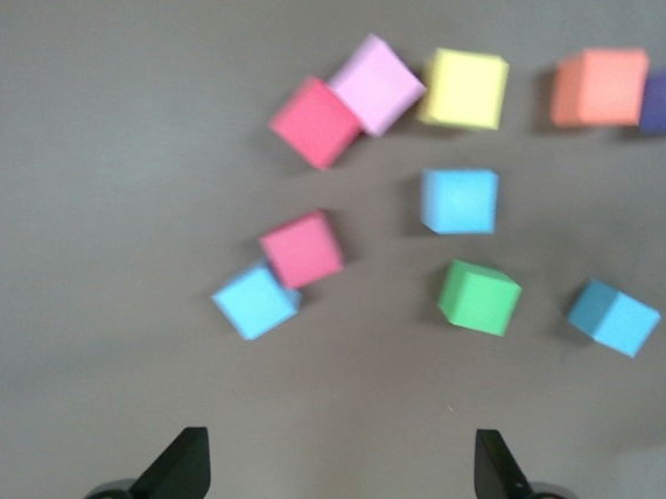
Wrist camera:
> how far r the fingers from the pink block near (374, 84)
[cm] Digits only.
35.9
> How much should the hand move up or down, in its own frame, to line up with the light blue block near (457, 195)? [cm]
12.6 up
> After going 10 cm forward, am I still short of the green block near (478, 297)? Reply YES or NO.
YES
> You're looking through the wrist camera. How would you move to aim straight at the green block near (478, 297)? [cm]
12.8 to the right, 1.9 up
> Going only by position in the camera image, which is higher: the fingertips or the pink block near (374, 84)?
the pink block near (374, 84)
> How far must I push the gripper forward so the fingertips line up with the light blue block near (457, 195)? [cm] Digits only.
30.6
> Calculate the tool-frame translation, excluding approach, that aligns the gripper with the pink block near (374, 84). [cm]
1.5 to the right, 22.6 up
